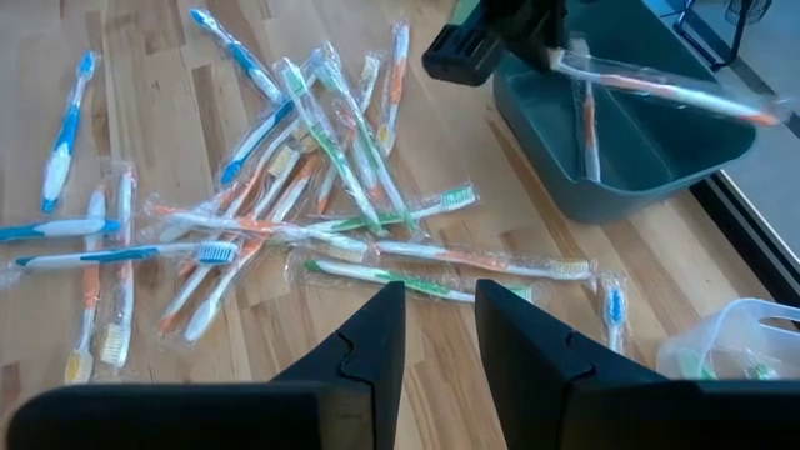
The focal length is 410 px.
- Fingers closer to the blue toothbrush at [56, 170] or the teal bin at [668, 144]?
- The teal bin
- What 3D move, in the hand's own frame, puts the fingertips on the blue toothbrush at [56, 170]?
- Left by 33.3 cm, down by 2.7 cm, forward by 26.4 cm
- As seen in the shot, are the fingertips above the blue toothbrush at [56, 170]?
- No
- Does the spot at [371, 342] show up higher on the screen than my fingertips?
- No
